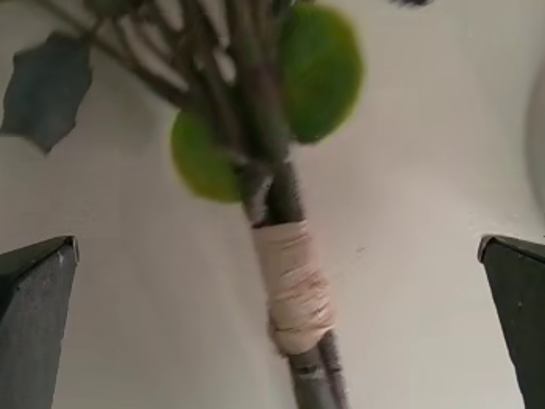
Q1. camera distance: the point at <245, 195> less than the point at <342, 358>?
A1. Yes

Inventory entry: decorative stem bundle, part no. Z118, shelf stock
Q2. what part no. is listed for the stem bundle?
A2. The part number listed is Z118.

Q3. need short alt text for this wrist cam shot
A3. A dark plant stem with a pale wrapped band and green leaves lies between two gripper jaws on a light surface.

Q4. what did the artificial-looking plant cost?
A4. Can't tell the price from a photo.

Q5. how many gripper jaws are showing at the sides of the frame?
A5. Two gripper jaws are showing, one on each side.

